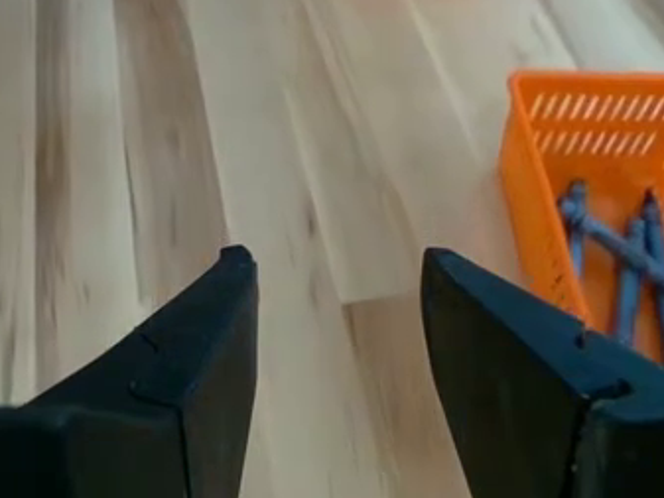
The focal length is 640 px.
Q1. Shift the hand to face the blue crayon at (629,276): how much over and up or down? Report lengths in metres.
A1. 0.146 to the right; 0.096 down

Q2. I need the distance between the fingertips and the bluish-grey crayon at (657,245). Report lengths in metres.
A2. 0.257

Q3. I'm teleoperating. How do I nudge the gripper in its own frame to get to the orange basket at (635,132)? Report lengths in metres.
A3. 0.164 to the right; 0.043 down; 0.213 forward

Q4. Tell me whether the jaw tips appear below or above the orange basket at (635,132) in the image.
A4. below

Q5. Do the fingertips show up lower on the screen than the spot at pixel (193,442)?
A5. no

